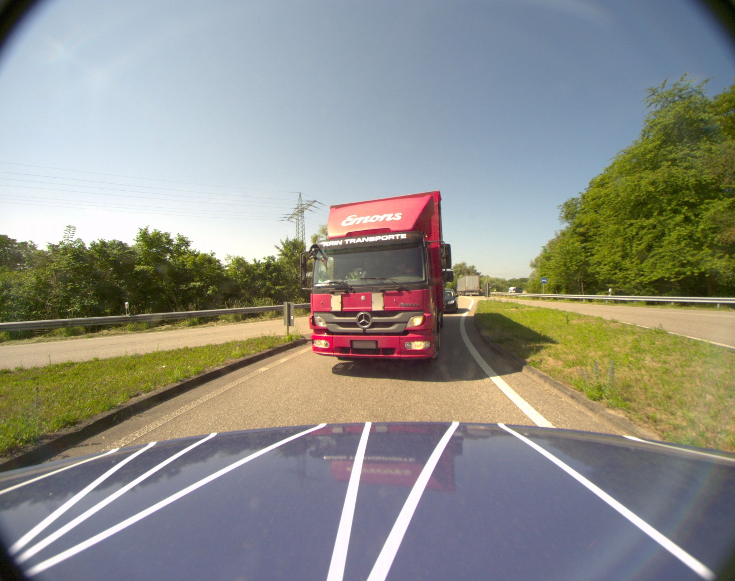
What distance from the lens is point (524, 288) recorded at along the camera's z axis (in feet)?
133

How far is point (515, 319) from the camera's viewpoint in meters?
11.3

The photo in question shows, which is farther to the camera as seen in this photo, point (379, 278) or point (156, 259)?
point (156, 259)

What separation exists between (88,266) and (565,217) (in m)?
59.8

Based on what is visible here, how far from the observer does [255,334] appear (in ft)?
34.4

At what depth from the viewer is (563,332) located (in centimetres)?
784

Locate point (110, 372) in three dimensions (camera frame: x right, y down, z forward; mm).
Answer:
(-5488, 1684, 5477)

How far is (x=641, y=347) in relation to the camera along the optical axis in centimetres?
582

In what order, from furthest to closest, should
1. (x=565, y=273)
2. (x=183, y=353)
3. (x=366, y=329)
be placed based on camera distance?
(x=565, y=273), (x=183, y=353), (x=366, y=329)

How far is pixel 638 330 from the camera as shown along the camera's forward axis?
8464 mm

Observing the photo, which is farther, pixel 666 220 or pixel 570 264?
pixel 570 264

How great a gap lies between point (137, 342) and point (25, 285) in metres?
11.6

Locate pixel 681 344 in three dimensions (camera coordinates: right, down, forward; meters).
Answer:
(7.21, 1.17, 5.95)

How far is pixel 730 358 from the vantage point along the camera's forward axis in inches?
189

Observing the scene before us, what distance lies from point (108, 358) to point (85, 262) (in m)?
11.7

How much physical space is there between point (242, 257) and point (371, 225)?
18.5 meters

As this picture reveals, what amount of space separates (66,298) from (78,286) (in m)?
2.24

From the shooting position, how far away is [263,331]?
11.3 meters

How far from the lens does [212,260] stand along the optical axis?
62.2 feet

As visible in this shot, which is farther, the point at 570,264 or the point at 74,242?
the point at 570,264

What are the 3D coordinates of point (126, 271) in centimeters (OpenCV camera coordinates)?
(-1515, -136, 1609)

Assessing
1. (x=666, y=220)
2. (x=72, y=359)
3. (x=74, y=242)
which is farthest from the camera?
(x=666, y=220)

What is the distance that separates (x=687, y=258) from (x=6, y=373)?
34.2 metres
